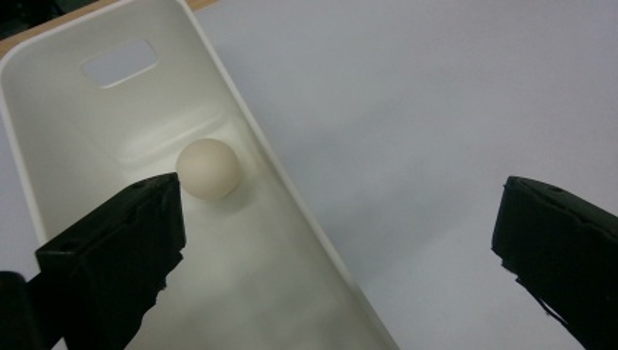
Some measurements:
(1) What's the camera's distance to the pale ball located at x=210, y=169?
Solution: 176 mm.
(2) What's the camera's distance to the glossy white plastic tray located at x=88, y=146?
Solution: 201 mm.
(3) What's the camera's distance to pixel x=133, y=282?
Solution: 67 mm.
